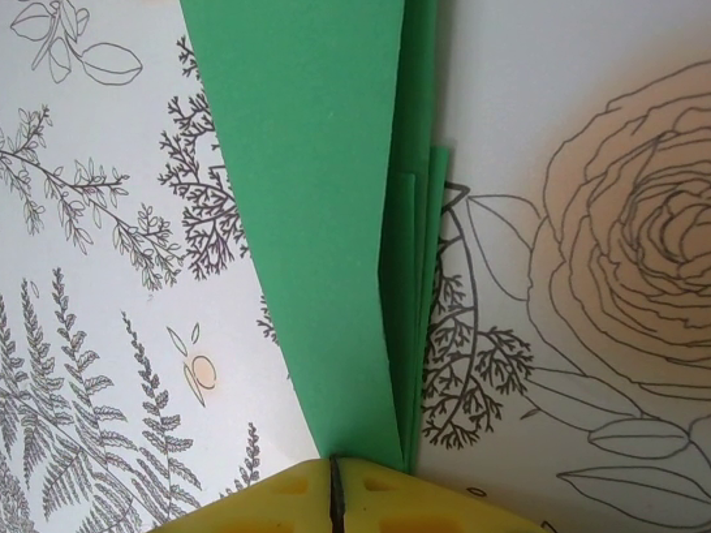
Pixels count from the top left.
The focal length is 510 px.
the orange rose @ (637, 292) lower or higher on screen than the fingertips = higher
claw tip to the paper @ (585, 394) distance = 4.7 centimetres
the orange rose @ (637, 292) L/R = right
